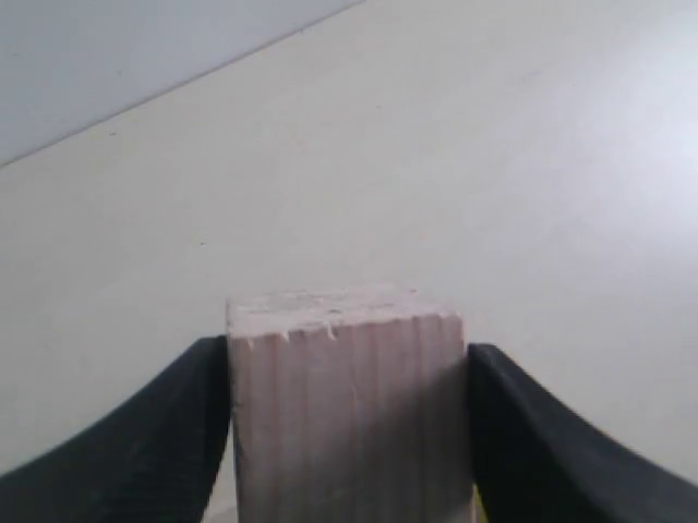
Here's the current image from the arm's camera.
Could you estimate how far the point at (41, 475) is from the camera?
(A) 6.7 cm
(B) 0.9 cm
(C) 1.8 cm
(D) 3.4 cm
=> A
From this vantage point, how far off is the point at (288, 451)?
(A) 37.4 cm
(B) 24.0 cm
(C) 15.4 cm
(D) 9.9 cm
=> D
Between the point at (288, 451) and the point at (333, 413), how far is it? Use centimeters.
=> 1.0 cm
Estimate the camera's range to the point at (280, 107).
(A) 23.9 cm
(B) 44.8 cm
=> B
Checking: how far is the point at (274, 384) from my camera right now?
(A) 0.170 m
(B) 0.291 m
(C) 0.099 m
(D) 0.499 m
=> C
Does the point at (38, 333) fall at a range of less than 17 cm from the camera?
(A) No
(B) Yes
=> A
